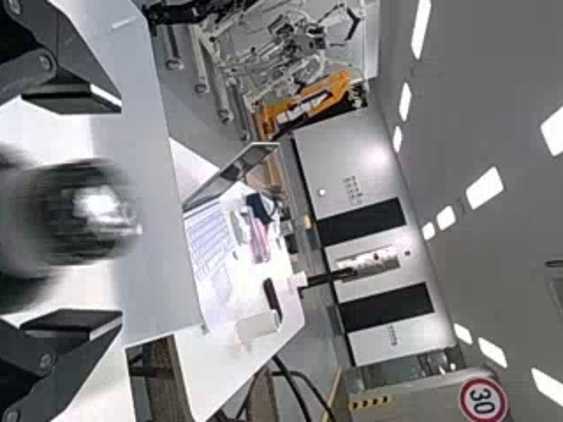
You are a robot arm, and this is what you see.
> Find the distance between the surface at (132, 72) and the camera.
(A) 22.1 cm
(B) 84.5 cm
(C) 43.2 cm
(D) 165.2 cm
(C)
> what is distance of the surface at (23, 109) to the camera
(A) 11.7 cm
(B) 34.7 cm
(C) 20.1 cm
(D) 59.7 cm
(B)
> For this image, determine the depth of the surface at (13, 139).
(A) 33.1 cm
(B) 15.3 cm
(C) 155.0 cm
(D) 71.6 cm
(A)
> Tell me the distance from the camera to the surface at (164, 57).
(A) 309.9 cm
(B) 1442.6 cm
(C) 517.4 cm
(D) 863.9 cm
(A)
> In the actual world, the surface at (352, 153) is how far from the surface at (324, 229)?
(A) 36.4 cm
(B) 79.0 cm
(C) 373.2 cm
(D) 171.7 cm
(D)
